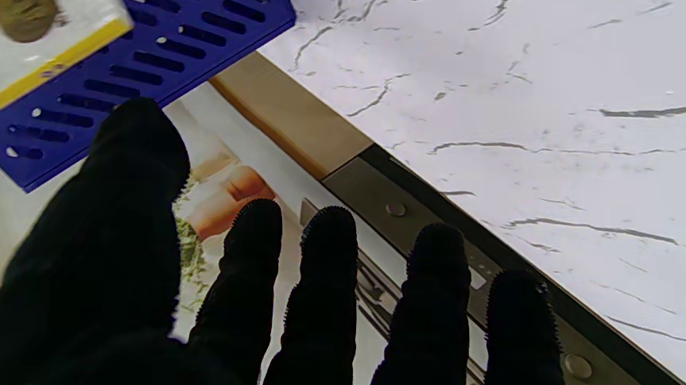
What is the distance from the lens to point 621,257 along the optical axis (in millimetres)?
288

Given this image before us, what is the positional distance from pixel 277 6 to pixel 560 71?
0.28 meters

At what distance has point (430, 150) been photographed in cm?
39.0

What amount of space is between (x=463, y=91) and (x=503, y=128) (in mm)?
37

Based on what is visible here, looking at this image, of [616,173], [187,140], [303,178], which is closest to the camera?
[616,173]

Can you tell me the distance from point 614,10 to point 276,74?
0.65 m

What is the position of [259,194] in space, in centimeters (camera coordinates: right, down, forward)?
(-13.3, 0.4, 67.9)

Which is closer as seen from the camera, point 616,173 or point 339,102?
point 616,173

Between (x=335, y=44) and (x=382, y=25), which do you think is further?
(x=335, y=44)

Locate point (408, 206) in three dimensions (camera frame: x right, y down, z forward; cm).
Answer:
(8.8, 1.9, 59.5)

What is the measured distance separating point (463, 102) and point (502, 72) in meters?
0.05

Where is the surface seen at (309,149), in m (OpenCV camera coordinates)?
(-0.057, -0.071, 0.717)

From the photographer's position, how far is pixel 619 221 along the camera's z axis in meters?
0.27

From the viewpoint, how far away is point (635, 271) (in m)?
0.29

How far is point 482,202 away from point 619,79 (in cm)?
17.4

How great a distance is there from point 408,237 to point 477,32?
13.69 inches

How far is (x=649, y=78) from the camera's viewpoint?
0.20 metres

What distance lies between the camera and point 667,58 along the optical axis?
7.53 inches

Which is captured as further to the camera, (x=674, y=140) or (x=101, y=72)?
(x=101, y=72)

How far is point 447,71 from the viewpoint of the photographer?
0.31 meters

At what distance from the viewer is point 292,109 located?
2.474 feet

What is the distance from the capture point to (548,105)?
0.843ft

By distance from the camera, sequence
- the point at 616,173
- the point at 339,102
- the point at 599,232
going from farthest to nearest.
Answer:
the point at 339,102, the point at 599,232, the point at 616,173
